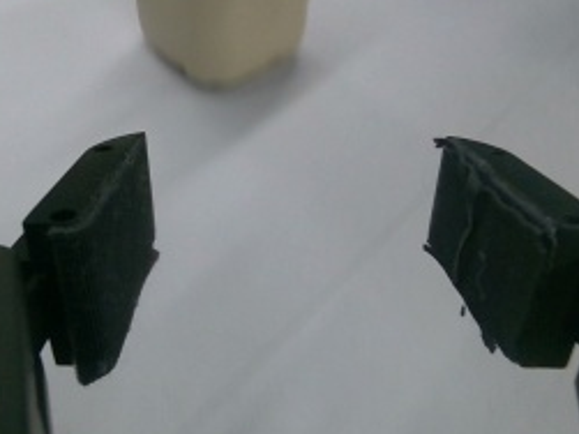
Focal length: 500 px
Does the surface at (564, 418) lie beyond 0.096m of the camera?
Yes
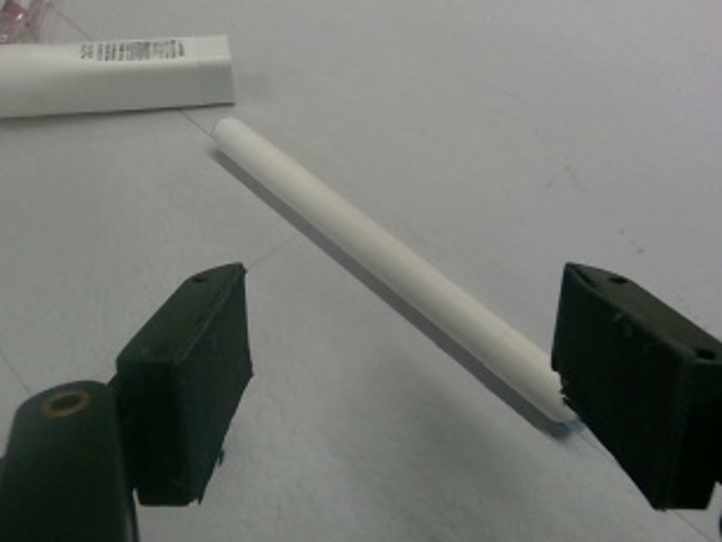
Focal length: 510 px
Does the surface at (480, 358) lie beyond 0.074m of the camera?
Yes
